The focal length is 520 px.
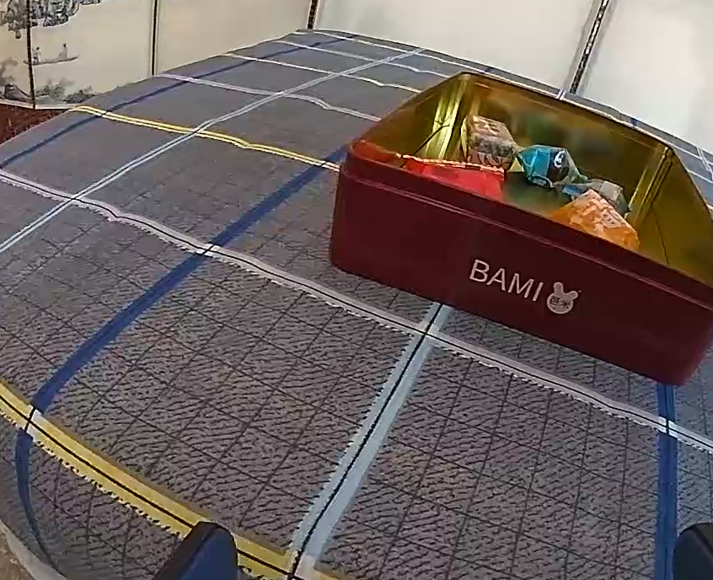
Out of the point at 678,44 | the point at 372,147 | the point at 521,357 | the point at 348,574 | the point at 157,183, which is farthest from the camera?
the point at 678,44

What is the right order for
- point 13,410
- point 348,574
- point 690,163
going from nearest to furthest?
point 348,574, point 13,410, point 690,163

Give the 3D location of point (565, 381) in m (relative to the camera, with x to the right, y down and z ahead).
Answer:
(0.081, 0.035, 0.188)

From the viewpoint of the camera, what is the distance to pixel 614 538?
5.22 inches

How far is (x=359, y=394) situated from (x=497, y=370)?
55mm

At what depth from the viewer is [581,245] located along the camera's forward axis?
18.0 cm

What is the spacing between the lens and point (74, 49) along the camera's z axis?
1.209 metres

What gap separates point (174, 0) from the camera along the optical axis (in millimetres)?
1050

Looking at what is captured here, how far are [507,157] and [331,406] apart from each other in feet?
0.783

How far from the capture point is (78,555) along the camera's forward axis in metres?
0.140

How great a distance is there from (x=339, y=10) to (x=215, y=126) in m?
0.669

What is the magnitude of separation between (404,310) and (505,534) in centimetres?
10.2

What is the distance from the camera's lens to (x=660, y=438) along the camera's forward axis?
0.167m

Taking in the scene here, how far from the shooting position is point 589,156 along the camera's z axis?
37.6 cm

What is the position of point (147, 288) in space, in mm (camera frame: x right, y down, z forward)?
(-87, -3, 203)

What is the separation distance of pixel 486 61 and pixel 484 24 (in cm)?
6.9

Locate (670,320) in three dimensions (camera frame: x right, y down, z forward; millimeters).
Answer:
(124, 9, 179)

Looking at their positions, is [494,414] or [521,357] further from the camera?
[521,357]

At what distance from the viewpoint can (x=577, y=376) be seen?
0.626 feet

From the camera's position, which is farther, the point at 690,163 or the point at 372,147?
the point at 690,163

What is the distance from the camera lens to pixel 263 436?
0.154 meters

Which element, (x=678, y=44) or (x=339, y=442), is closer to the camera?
(x=339, y=442)

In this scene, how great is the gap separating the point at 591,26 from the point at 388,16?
351mm
